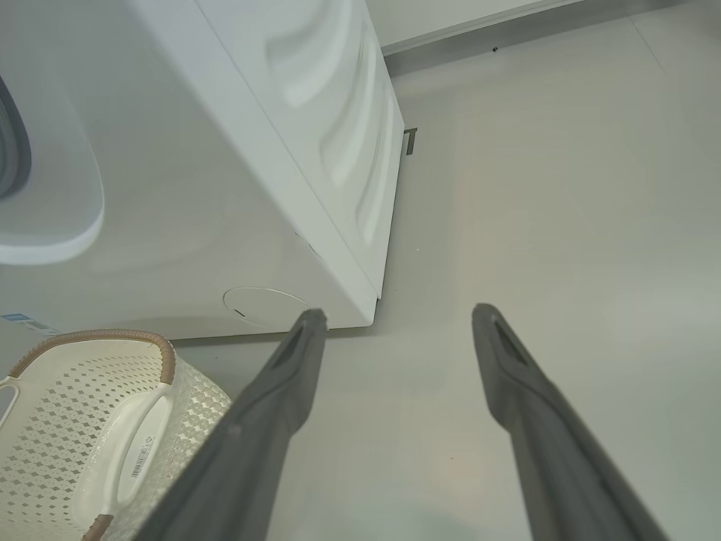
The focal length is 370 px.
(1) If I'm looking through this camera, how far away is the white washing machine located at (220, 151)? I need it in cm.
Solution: 26.2 cm.
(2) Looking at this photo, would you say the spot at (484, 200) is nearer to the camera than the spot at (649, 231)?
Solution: No.
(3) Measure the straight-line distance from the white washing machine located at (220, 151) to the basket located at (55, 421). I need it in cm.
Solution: 49.8 cm.
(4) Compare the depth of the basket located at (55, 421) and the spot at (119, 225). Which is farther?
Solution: The basket located at (55, 421).
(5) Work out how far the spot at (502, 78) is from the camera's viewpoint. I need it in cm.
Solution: 70.6 cm.
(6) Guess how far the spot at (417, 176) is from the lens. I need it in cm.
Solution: 62.6 cm.
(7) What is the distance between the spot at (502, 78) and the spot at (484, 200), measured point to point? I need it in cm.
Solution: 34.4 cm.
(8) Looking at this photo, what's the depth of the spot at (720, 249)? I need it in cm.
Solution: 36.8 cm.
